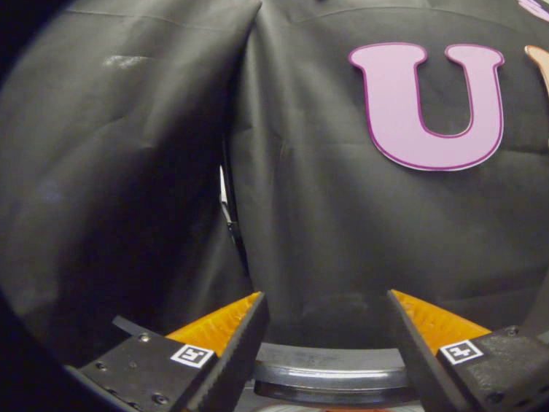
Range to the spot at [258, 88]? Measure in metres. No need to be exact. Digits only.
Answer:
0.33
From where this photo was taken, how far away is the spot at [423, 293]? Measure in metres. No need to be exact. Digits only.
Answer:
0.29
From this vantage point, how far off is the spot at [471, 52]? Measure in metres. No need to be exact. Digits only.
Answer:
0.19
